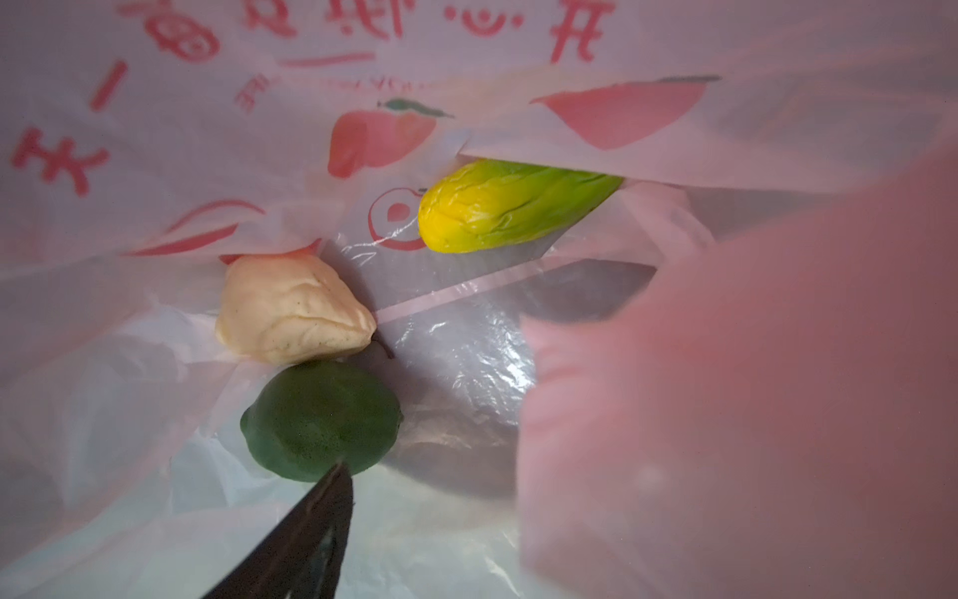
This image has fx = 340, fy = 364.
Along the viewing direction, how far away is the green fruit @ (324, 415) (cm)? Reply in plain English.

From the lens, the green fruit @ (324, 415) is about 18 centimetres away.

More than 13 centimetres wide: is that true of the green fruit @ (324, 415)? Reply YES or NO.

NO

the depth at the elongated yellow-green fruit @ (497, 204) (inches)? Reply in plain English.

Looking through the camera, the elongated yellow-green fruit @ (497, 204) is about 7 inches away.

